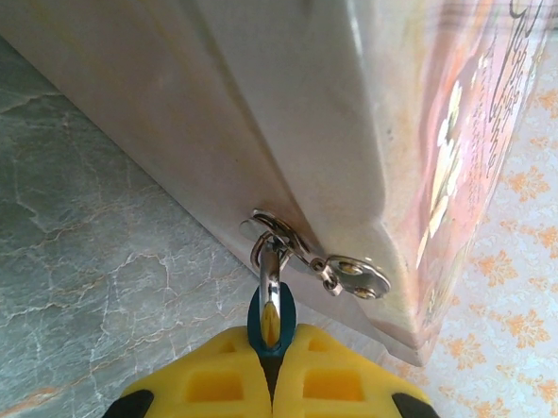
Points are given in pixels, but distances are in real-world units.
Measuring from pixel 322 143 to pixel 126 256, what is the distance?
0.09 metres

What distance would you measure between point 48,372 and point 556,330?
2.147 feet

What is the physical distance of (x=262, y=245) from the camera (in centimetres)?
8.9

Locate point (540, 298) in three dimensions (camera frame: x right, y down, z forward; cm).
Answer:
(39.1, 13.4, 56.2)

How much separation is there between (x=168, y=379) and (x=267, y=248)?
3.5 centimetres

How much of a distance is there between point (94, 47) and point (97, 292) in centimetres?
8.1

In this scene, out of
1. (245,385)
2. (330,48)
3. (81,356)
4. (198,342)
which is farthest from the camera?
(198,342)

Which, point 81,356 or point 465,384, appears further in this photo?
point 465,384

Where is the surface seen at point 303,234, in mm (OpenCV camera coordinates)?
(5, 6, 83)

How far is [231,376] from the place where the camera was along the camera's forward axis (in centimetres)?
7.0

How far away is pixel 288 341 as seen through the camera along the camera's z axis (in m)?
0.08

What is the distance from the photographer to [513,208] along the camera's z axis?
603 millimetres

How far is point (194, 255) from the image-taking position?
15.1cm

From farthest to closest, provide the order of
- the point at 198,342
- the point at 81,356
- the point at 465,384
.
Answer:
the point at 465,384 → the point at 198,342 → the point at 81,356

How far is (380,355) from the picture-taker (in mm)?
536

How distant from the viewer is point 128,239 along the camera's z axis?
4.81 inches

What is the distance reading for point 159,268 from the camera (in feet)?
0.45

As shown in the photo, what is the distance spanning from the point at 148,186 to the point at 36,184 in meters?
0.04

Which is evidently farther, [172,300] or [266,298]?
[172,300]

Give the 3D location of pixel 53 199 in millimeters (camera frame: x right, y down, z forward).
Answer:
(-61, -3, 98)

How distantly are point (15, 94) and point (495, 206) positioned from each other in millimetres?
675

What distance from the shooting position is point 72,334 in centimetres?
11.4
